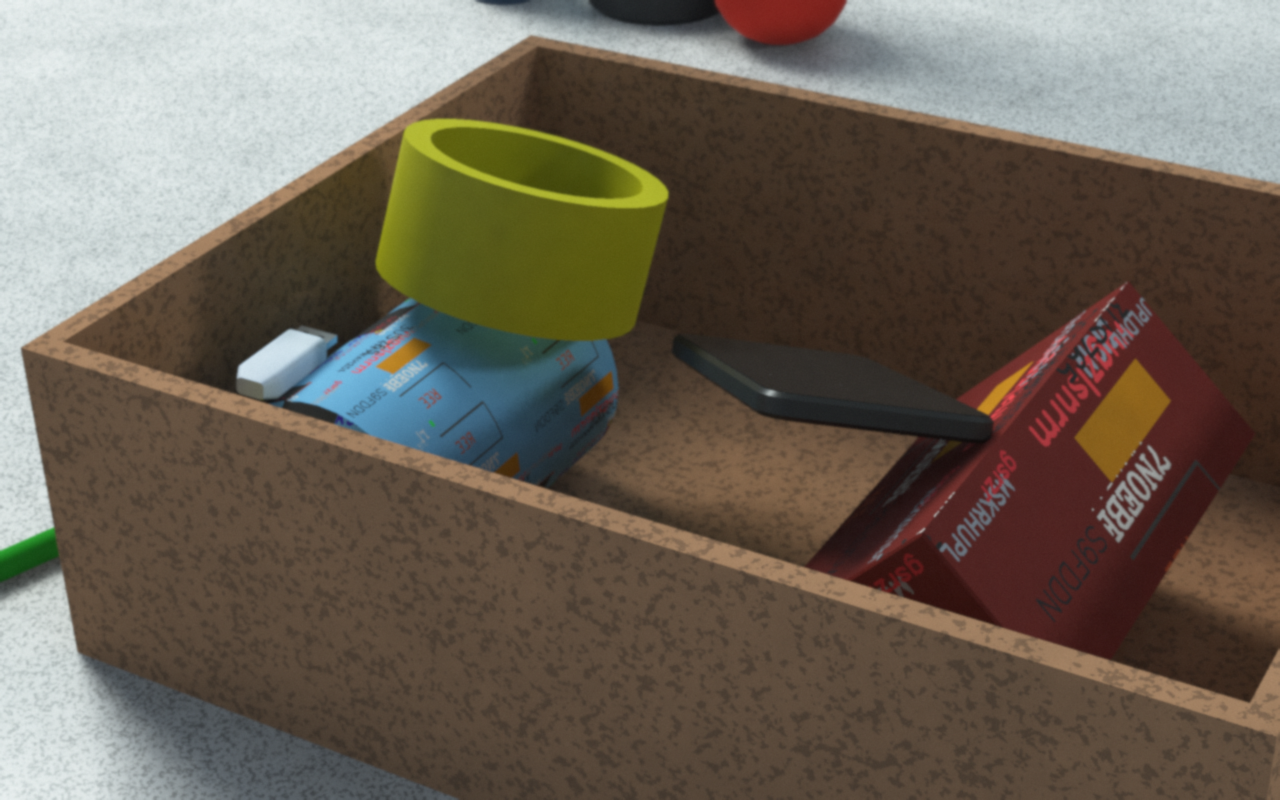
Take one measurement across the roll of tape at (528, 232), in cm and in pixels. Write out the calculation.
Physical span: about 9.2 cm
Edges: (390, 198), (650, 263)
Apparent span = sqrt((650 - 390)^2 + (263 - 198)^2) = 268 px
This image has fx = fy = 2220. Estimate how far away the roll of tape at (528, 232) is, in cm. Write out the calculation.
Distance from the camera = focal length * physical span / apparent span = 2220 * 9.2 / 268 = 76.2 cm
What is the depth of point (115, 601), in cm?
73.7
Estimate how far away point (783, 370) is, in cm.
70.7
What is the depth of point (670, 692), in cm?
62.2
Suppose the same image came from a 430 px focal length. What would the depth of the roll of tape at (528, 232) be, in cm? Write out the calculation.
Distance from the camera = focal length * physical span / apparent span = 430 * 9.2 / 268 = 14.8 cm
